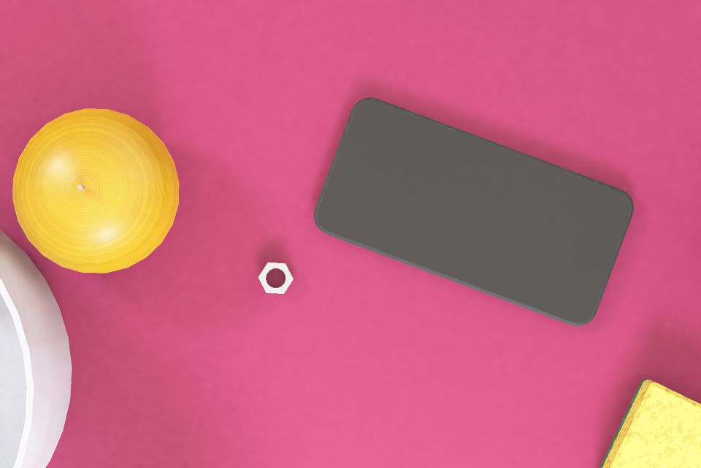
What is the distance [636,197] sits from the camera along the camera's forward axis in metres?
0.847

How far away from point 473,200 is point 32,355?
9.74 inches

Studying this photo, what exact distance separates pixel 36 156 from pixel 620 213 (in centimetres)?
30.5

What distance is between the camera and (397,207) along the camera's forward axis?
2.754 ft

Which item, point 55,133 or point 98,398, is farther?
point 98,398

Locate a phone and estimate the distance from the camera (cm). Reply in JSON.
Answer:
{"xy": [473, 211], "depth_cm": 83.9}

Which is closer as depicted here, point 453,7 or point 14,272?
point 14,272

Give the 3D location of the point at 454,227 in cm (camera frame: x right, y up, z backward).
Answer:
(5.5, 0.3, -83.9)

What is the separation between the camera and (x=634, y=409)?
828 mm

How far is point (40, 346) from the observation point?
2.503ft

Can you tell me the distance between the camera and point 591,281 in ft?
2.751

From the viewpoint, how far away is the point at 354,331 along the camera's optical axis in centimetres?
84.7

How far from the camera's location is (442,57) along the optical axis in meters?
0.848

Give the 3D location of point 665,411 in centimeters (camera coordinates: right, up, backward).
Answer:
(16.3, -9.2, -81.8)

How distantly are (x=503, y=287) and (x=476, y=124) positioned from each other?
0.290 ft

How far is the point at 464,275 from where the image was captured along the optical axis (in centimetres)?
83.9

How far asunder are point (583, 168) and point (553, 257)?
5.1 cm
